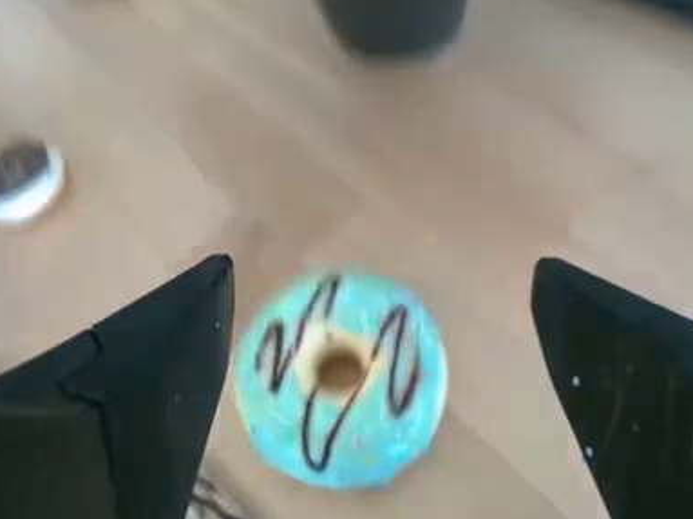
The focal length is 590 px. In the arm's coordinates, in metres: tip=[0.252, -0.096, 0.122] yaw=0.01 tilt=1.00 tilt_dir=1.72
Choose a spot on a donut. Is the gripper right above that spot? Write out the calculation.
Donut: pixel (337, 368)
Spot straight below the gripper: (442, 457)
Gap right in the image ~ -0.034 m
Gap up in the image ~ 0.027 m
Image right, in the arm's axes = (cos(yaw), sin(yaw)) = (cos(0.01), sin(0.01)) = (1.000, 0.010)
Image up, in the arm's axes = (-sin(yaw), cos(yaw)) = (-0.010, 1.000)
Move = gap right * image right + gap up * image up = -0.034 * (1.000, 0.010) + 0.027 * (-0.010, 1.000) = (-0.034, 0.027) m
New position = tip + move = (0.252, -0.096) + (-0.034, 0.027) = (0.218, -0.069) m
Distance to move = sqrt((-0.034)**2 + 0.027**2) = 0.043 m
Lined up (within 0.02 m)? 0.043 >= 0.02, so no
